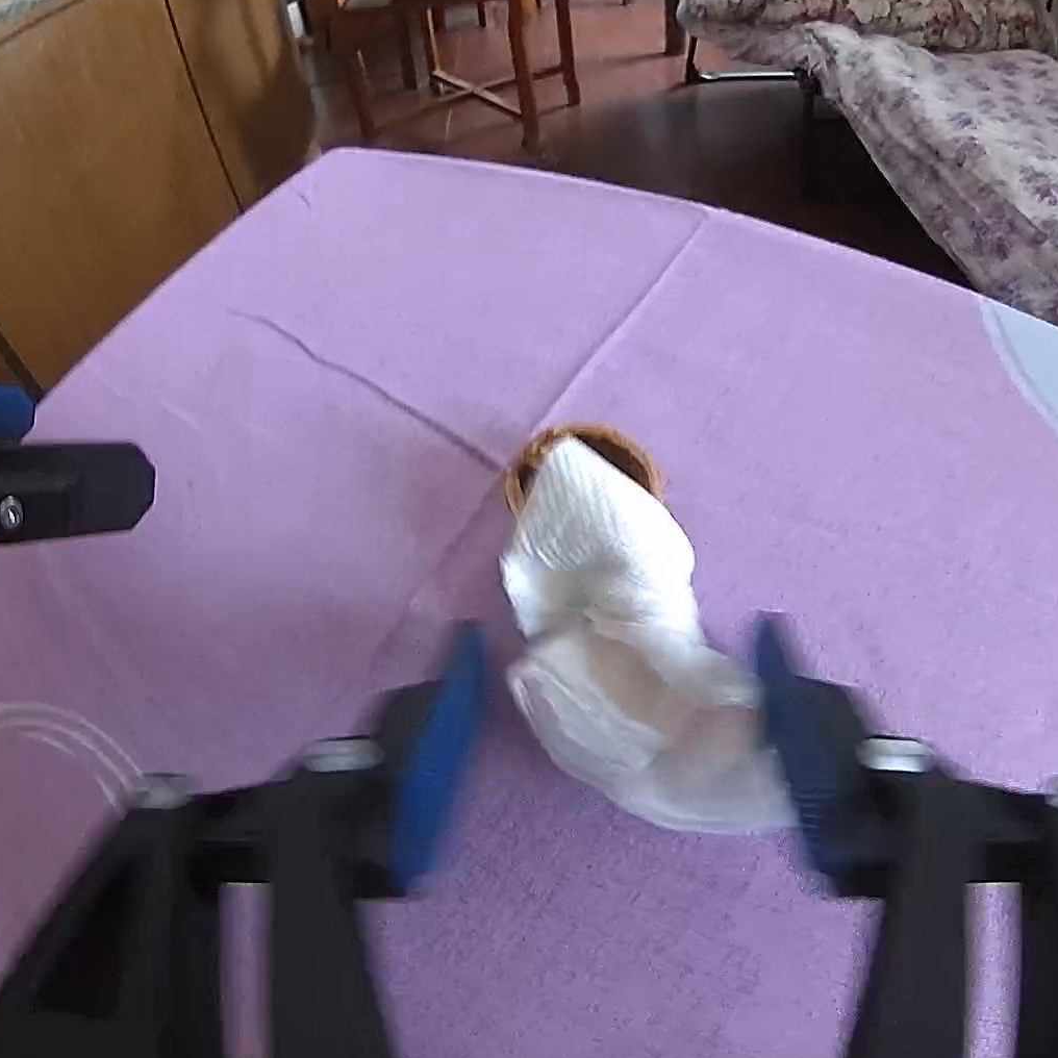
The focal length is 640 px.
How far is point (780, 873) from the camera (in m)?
0.10
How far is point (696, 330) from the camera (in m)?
0.19
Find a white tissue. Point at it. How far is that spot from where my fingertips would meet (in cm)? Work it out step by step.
Where the fingertips would meet: at (628, 647), depth ≈ 12.9 cm
White tissue: at (622, 689), depth ≈ 10.8 cm
Forward = object depth − fingertip depth = 10.8 − 12.9 = -2.1 cm
Right of the fingertips ≈ -0.1 cm
Down from the fingertips ≈ 0.2 cm
Total distance = √(forward² + right² + down²) = √((-2.1)² + (-0.1)² + 0.2²) = 2.1 cm
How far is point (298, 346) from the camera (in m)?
0.20
